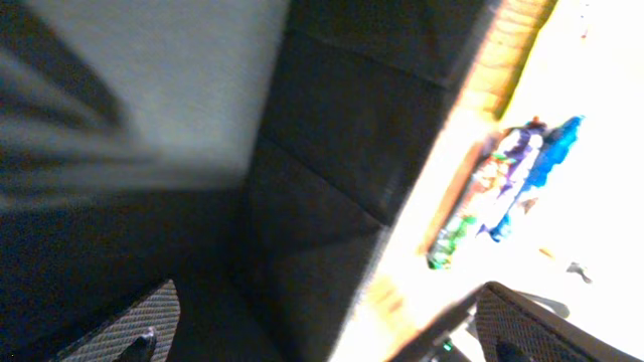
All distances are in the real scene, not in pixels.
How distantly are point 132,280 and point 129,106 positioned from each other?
78 millimetres

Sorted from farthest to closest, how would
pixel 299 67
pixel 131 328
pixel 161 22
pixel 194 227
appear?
pixel 194 227 → pixel 299 67 → pixel 161 22 → pixel 131 328

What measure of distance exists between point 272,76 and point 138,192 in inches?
2.72

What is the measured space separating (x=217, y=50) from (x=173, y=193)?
59 millimetres

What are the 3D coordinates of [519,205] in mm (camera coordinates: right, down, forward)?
(244, 31, 405)

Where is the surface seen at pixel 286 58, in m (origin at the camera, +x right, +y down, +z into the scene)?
(-0.015, -0.048, 0.127)

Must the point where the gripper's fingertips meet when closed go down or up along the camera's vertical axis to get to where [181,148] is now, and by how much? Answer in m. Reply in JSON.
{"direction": "up", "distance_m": 0.046}

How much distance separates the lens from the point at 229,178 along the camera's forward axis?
147mm

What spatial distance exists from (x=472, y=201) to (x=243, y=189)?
0.844 feet

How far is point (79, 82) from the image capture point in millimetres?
96

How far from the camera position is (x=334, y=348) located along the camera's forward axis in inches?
4.46

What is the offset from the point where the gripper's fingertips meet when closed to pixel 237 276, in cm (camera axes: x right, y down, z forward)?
(-4.2, 1.4, 6.8)

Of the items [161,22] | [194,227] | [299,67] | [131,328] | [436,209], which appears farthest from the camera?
[436,209]

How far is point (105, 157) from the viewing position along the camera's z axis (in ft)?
0.361

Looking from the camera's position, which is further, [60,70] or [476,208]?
[476,208]

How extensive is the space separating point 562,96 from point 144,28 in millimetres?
441

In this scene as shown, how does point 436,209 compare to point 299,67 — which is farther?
point 436,209

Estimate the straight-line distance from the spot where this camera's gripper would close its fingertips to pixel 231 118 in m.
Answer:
0.079

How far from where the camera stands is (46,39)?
87 mm

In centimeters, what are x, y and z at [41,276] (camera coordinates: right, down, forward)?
(-10.1, 3.4, 11.6)

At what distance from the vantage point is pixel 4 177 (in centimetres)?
9.6

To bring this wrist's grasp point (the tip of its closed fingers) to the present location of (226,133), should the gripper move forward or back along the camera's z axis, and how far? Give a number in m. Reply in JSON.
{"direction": "forward", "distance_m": 0.039}

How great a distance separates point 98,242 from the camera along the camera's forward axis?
12.3 centimetres

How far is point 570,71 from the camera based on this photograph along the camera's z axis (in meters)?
0.357

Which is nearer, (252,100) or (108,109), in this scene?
(108,109)

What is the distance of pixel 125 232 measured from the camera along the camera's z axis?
128mm

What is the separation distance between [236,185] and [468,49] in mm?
110
